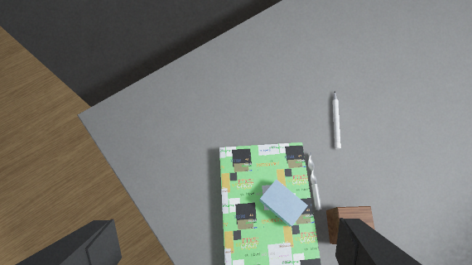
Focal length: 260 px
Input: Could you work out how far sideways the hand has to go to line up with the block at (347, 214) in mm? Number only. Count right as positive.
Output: +149
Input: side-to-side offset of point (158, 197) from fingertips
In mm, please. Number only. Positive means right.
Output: -148
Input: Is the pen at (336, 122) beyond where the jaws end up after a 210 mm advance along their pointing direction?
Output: Yes
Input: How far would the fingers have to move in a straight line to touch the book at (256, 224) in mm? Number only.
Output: 320
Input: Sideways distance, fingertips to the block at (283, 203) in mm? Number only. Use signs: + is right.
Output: +55
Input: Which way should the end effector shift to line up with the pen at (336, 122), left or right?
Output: right
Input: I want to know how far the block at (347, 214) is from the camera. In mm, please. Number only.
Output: 393
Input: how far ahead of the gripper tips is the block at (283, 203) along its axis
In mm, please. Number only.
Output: 268
